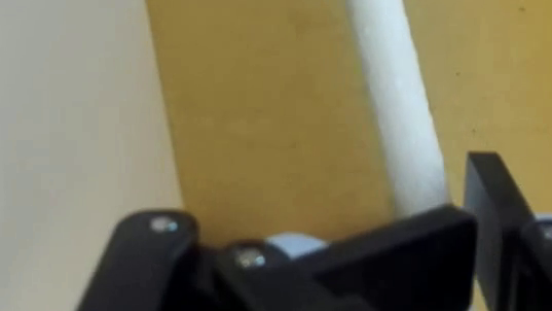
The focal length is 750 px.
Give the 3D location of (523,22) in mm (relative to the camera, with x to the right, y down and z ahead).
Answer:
(104, -56, 310)

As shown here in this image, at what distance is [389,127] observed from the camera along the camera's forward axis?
15.8cm

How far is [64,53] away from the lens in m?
0.29

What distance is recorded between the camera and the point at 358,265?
0.396ft

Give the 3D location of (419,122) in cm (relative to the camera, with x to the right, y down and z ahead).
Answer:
(3.1, -0.7, 16.2)

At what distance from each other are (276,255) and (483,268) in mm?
50

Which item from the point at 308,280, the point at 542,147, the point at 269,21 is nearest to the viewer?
the point at 308,280

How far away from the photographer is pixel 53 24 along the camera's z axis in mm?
291

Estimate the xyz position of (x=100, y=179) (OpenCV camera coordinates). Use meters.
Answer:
(-0.064, 0.009, 0.280)

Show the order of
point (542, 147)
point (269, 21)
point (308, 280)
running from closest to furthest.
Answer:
point (308, 280) → point (269, 21) → point (542, 147)

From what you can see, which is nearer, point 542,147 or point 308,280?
point 308,280

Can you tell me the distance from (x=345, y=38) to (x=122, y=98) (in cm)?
14.6

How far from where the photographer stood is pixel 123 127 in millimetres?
287

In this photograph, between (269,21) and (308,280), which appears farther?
(269,21)

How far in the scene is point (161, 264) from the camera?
0.12 m

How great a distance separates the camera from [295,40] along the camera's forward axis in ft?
0.53

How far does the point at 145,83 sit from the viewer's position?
293mm

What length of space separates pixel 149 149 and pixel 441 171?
5.94 inches

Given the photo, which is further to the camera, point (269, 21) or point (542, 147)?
point (542, 147)

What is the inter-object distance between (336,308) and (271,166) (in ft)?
0.18

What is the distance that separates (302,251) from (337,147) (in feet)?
0.12

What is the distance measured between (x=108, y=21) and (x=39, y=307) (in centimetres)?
10.9

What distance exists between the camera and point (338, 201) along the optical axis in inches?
6.09
